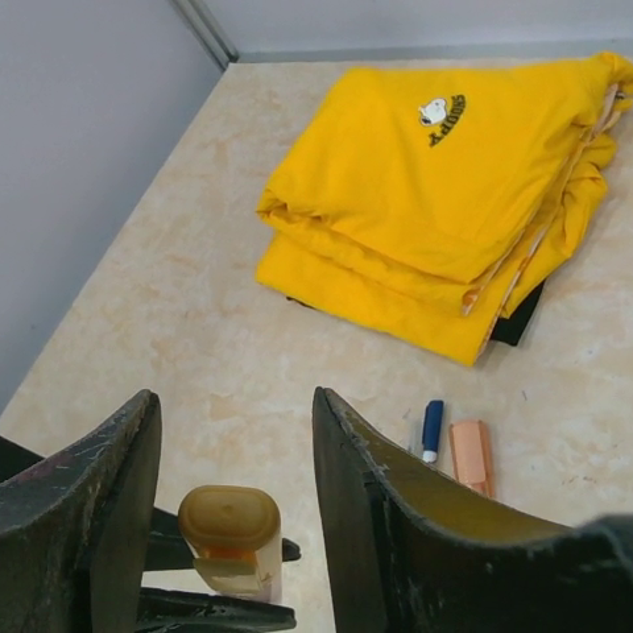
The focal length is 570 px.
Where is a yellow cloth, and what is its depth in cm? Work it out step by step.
Position in the image: (435, 190)
Edges: (311, 123), (585, 226)
Size in pixels = √((585 − 311)² + (226 − 123)²) = 293 px
Real size ≈ 27.5 cm
Distance = focal length × real size ÷ size in pixels = 570 × 27.5 ÷ 293 = 53.5 cm
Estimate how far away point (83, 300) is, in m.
0.78
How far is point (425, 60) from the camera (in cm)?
65.8
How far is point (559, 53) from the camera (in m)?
0.57
